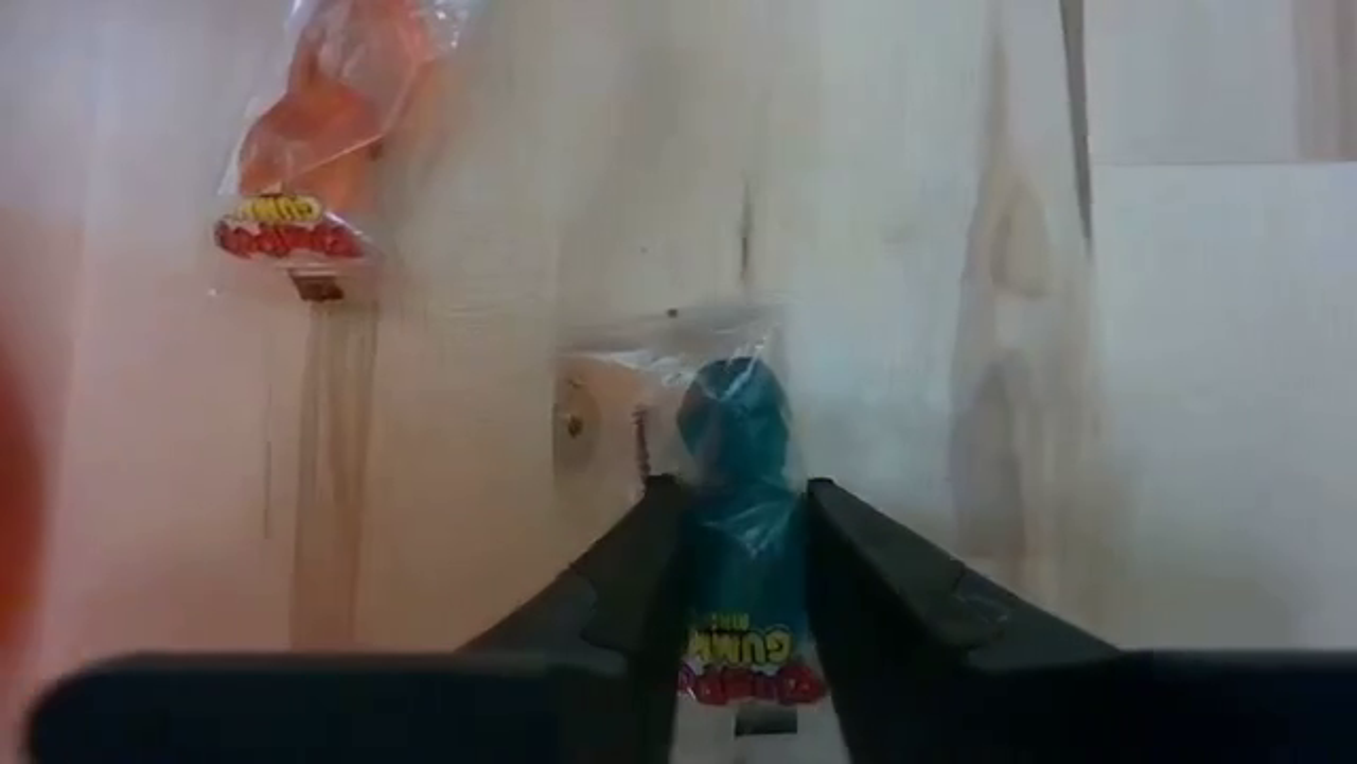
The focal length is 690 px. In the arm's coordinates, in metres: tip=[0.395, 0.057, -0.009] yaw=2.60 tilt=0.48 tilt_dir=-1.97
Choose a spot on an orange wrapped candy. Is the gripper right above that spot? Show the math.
Orange wrapped candy: at (314, 147)
Where the gripper would land: (748, 508)
Gap right in the image ~ -0.072 m
Gap up in the image ~ 0.061 m
Image right, in the arm's axes = (cos(yaw), sin(yaw)) = (cos(2.60), sin(2.60)) = (-0.857, 0.516)
Image up, in the arm's axes = (-sin(yaw), cos(yaw)) = (-0.516, -0.857)
Move = gap right * image right + gap up * image up = -0.072 * (-0.857, 0.516) + 0.061 * (-0.516, -0.857) = (0.030, -0.089) m
New position = tip + move = (0.395, 0.057) + (0.030, -0.089) = (0.425, -0.032) m
Length of the move = sqrt(0.030**2 + (-0.089)**2) = 0.094 m
Lined up (within 0.02 m)? 0.094 >= 0.02, so no
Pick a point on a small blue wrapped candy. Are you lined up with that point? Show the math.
Small blue wrapped candy: at (738, 459)
Where the gripper would land: (748, 508)
Gap right in the image ~ -0.001 m
Gap up in the image ~ 0.008 m
Image right, in the arm's axes = (cos(yaw), sin(yaw)) = (cos(2.60), sin(2.60)) = (-0.857, 0.516)
Image up, in the arm's axes = (-sin(yaw), cos(yaw)) = (-0.516, -0.857)
Move = gap right * image right + gap up * image up = -0.001 * (-0.857, 0.516) + 0.008 * (-0.516, -0.857) = (-0.003, -0.007) m
New position = tip + move = (0.395, 0.057) + (-0.003, -0.007) = (0.392, 0.050) m
Length of the move = sqrt((-0.003)**2 + (-0.007)**2) = 0.008 m
Lined up (within 0.02 m)? 0.008 < 0.02, so yes
